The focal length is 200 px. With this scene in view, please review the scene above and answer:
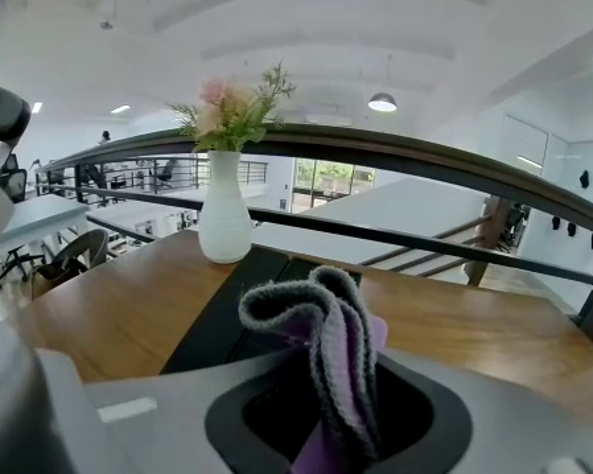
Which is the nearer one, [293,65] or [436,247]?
[436,247]

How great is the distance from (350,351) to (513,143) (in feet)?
12.275

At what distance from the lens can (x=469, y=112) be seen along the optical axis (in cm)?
196.7

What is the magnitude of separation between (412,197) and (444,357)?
1869 mm

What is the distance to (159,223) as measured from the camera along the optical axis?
4.238 meters

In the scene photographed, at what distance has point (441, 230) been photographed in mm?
1569

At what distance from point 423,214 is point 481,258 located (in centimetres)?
145.7

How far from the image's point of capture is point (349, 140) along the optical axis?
0.437m

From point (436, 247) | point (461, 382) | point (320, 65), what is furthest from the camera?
point (320, 65)

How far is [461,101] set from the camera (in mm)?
1971

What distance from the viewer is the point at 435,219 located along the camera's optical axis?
1.602 metres

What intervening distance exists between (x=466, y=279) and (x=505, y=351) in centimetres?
194.7

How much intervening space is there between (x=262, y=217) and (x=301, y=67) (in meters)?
4.788

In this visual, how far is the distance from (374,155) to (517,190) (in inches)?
15.57

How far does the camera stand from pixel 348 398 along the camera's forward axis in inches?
2.49

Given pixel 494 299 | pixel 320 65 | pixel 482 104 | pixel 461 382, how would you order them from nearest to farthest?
pixel 461 382 < pixel 494 299 < pixel 482 104 < pixel 320 65

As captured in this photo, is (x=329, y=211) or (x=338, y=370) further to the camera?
(x=329, y=211)

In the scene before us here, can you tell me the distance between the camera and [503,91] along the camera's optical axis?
1.148m

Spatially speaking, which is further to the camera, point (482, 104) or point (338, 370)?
point (482, 104)

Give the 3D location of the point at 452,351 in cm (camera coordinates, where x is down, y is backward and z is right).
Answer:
(15.2, -18.4, 19.6)

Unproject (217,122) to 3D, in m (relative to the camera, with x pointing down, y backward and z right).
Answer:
(-0.165, -0.273, -0.120)

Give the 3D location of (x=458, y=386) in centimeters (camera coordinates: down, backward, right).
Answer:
(5.4, -4.5, 5.5)

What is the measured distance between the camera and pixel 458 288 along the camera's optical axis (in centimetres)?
32.6
